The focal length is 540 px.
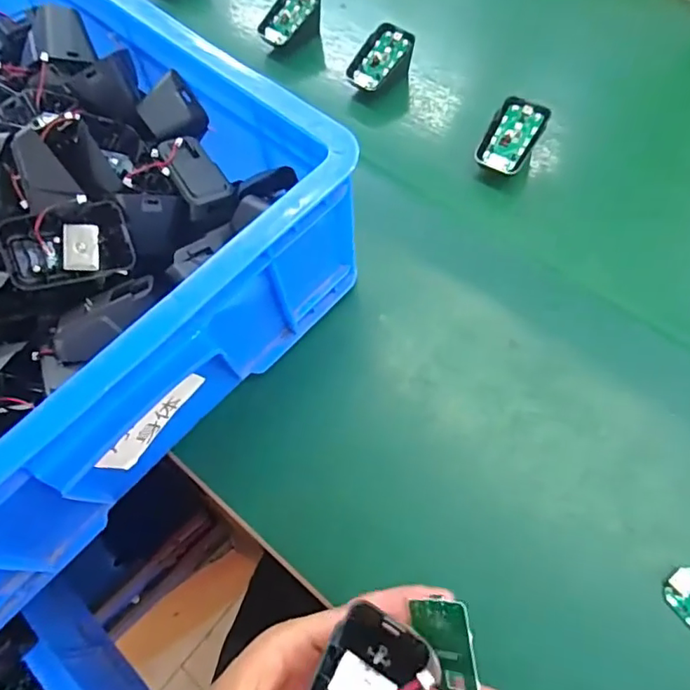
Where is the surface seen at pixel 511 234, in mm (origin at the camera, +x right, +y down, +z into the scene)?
(149, -99, 482)

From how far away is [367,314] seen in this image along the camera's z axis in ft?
1.428

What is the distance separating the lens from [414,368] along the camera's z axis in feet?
1.359

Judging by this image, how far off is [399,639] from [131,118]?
37.9cm

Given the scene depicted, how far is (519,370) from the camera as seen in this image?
1.315ft

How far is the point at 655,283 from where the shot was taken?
2.728 ft

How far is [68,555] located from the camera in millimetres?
363

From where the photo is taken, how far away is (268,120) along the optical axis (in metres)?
0.346

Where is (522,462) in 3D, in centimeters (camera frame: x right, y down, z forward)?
(12.5, 8.3, 38.0)

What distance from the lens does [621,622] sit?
0.335 m

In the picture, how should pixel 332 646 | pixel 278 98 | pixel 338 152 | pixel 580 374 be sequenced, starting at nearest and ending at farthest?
pixel 332 646
pixel 338 152
pixel 278 98
pixel 580 374

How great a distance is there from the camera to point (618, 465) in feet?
1.203

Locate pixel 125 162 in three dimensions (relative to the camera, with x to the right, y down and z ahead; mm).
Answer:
(-156, -130, 384)

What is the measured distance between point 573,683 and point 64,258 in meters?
0.411

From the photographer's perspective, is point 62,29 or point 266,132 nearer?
point 266,132

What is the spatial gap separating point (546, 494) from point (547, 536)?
0.028m

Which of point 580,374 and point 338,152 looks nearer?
point 338,152

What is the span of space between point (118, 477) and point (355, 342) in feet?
0.637

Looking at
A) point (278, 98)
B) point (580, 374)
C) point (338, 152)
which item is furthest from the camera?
point (580, 374)

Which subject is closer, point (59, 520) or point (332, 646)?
point (332, 646)

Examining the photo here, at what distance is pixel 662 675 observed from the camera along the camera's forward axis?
0.318 meters

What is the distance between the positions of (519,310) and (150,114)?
12.31 inches

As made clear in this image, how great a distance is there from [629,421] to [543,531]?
0.099 m
